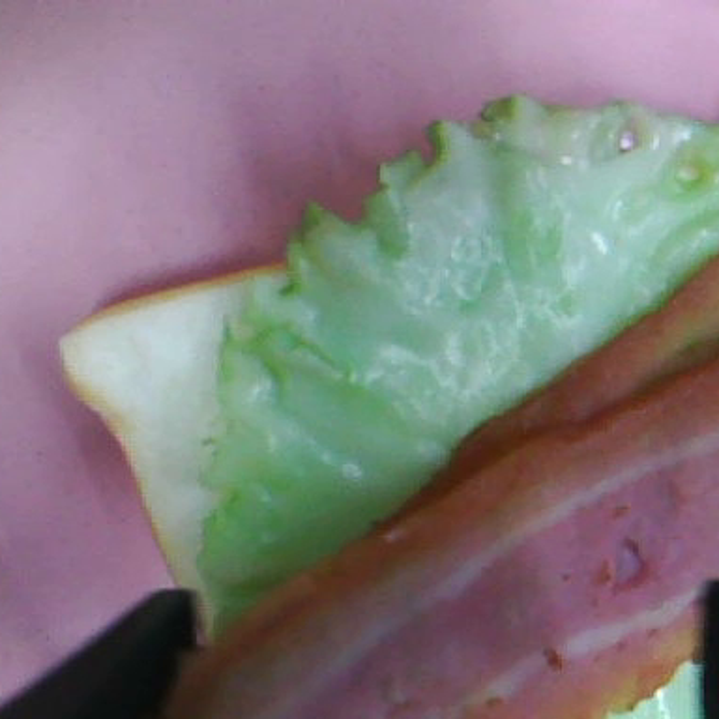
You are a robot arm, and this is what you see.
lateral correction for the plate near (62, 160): left
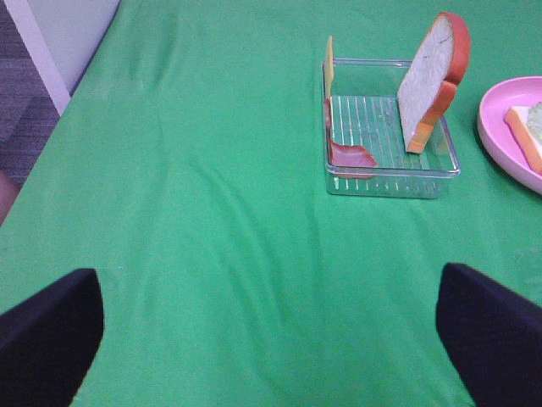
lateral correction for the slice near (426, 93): right
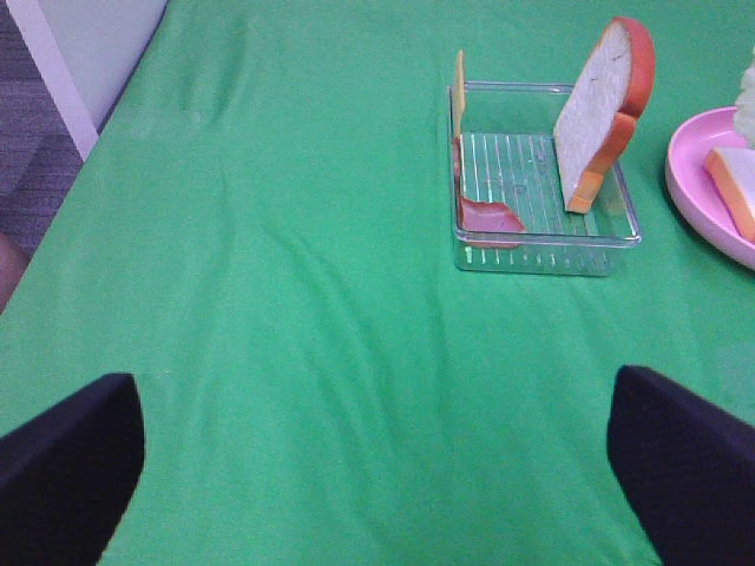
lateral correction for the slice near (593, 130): right
